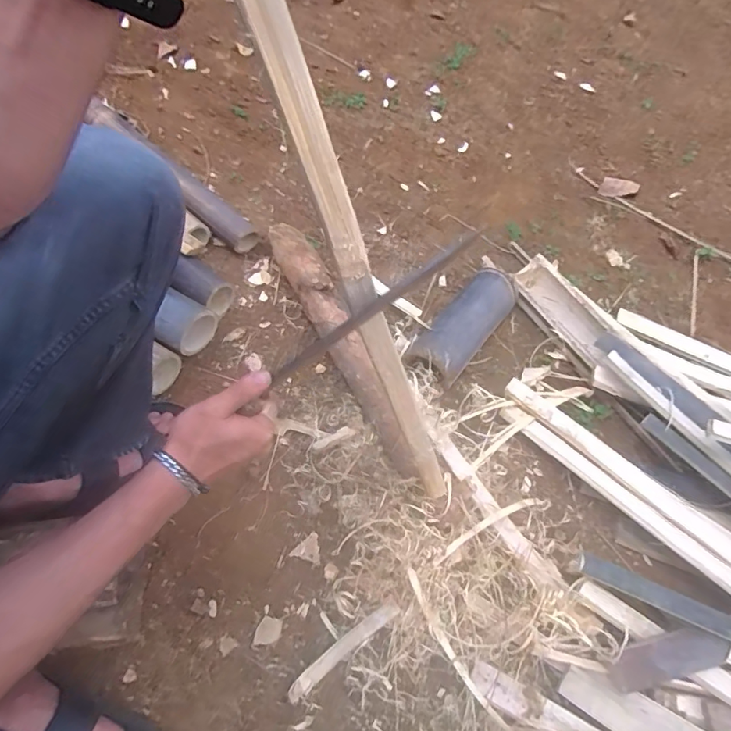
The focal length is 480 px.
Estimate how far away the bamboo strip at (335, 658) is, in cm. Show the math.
Edges: (287, 698), (394, 603)
Physical span ≈ 18.0 cm
Span in the image = √((394 − 287)² + (698 − 603)²) = 143 px
Depth = focal length × physical span / span in the image = 480 × 18.0 / 143 = 60.4 cm
